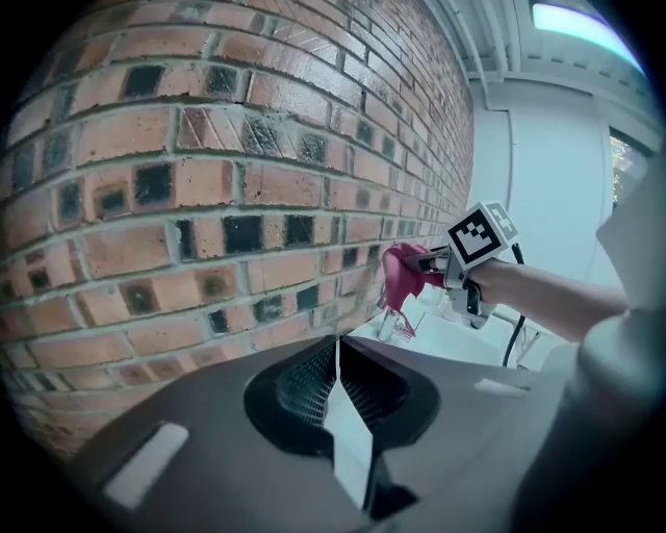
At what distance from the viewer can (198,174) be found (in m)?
0.118

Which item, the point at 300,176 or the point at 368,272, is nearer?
the point at 300,176

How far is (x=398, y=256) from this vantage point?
0.993 feet

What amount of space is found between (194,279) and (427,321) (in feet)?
2.345

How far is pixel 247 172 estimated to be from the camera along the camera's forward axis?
0.149 meters

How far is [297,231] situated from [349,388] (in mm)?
194

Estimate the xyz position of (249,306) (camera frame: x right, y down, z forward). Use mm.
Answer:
(-123, 61, 207)

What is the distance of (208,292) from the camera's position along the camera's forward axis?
0.164m

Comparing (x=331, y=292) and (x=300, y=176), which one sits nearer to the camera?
(x=300, y=176)

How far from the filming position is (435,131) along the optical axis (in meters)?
0.387

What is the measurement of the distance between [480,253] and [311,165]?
245 millimetres

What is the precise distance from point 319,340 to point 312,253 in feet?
0.553

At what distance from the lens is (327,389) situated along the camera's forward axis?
91mm

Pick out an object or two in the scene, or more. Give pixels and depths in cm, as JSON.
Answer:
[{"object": "faucet", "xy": [388, 325], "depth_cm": 42.4}]

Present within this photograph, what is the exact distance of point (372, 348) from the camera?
0.275 feet

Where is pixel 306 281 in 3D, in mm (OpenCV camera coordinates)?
(-48, 29, 262)

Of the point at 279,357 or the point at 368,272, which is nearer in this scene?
the point at 279,357

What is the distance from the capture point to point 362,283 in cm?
37.7
